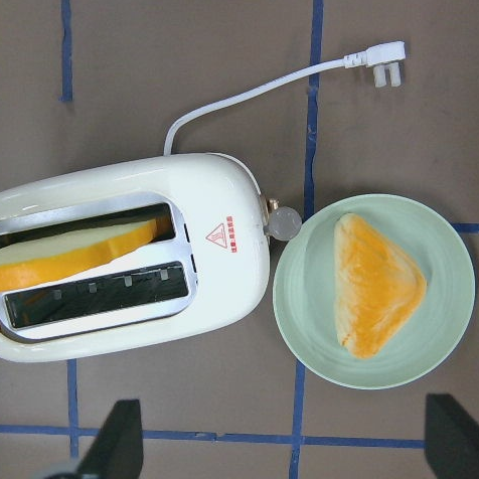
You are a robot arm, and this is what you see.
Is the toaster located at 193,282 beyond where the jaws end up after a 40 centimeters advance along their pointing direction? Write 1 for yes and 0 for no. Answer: 0
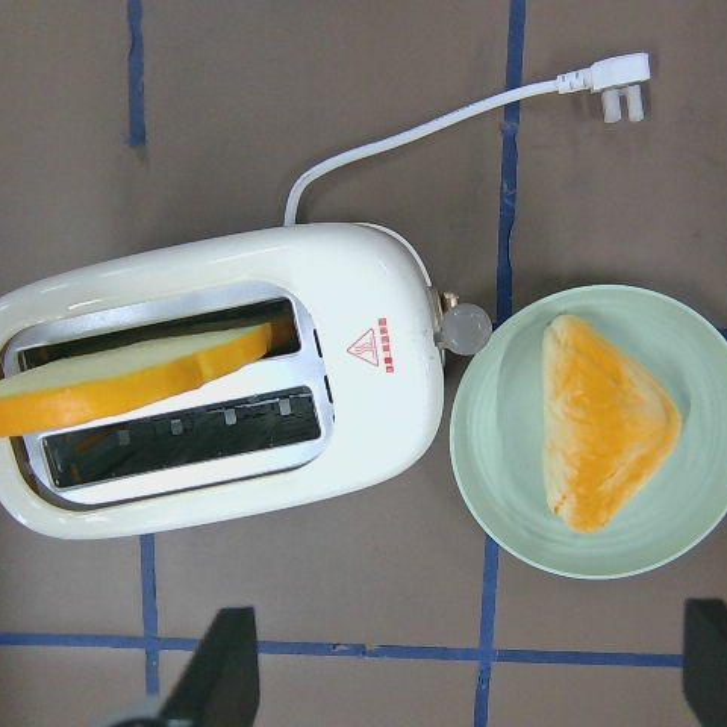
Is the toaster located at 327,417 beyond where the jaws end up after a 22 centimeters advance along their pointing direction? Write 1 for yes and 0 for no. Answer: 0
